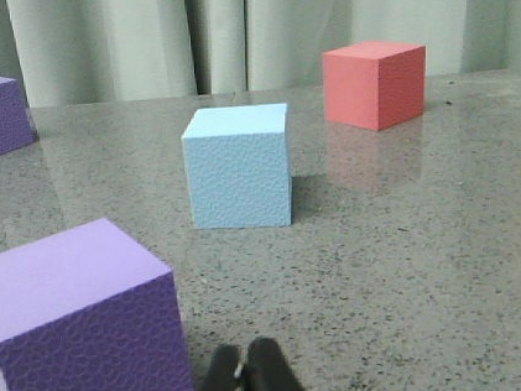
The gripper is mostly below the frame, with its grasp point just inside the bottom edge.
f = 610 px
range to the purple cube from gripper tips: 0.097 metres
